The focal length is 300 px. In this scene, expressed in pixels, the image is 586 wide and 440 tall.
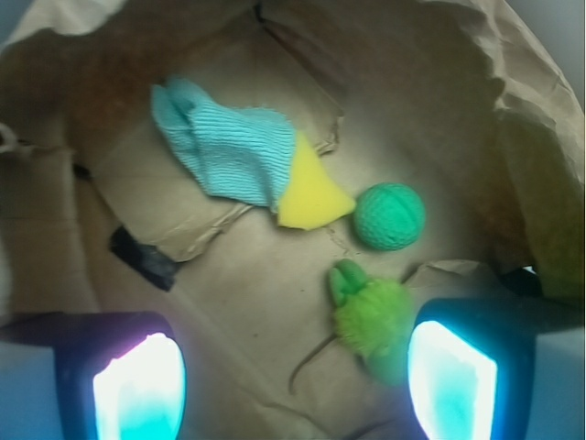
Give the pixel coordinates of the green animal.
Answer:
[371, 315]

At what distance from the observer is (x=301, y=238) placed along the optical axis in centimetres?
19.5

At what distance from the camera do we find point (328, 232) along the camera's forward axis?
197mm

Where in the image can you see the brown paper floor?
(248, 274)

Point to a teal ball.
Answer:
(389,215)
